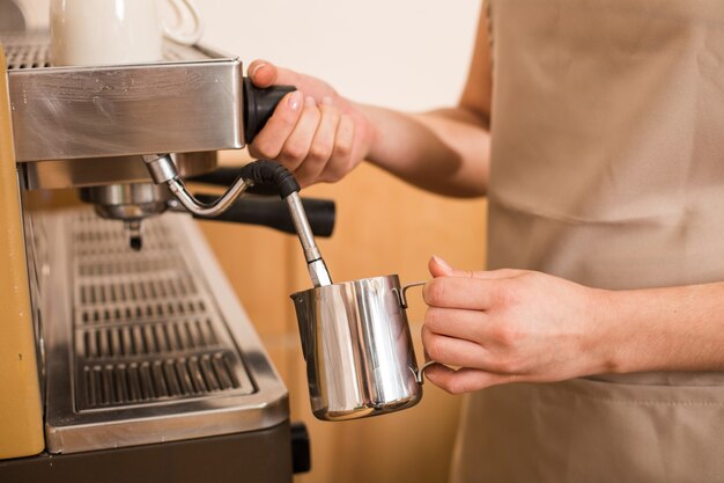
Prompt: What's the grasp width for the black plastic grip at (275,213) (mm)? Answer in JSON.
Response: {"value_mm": 26}

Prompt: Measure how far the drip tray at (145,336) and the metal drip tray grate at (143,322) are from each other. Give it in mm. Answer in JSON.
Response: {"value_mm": 39}

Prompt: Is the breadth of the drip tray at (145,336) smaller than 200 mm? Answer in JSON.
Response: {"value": false}

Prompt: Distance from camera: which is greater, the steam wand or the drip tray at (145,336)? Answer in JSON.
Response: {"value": "drip tray"}

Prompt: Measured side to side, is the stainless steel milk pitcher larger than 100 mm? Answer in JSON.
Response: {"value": false}

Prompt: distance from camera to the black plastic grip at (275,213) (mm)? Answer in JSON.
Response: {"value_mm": 1188}

